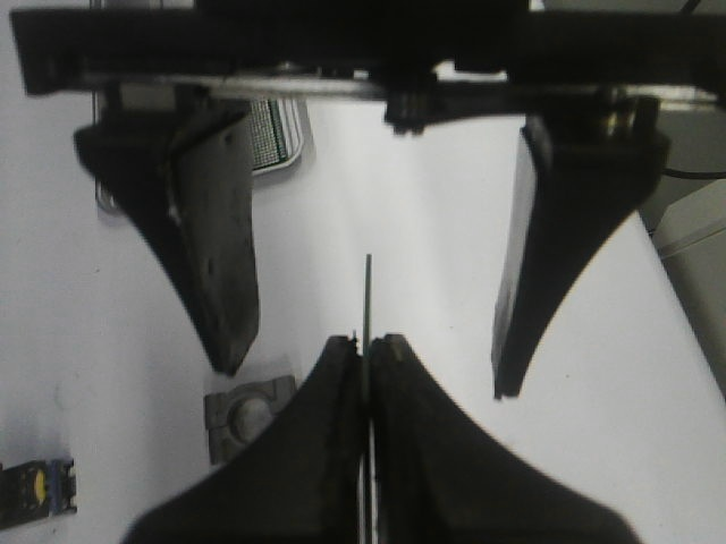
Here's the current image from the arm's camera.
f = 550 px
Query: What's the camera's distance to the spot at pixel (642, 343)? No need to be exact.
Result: About 298 millimeters from the camera.
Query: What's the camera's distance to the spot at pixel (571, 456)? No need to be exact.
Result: About 286 millimeters from the camera.
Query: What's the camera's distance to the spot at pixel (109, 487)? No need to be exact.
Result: About 319 millimeters from the camera.
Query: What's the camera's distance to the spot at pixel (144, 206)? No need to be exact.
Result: About 121 millimeters from the camera.
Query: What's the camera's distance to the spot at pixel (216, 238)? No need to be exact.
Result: About 138 millimeters from the camera.
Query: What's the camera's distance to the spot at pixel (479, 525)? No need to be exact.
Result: About 54 millimeters from the camera.
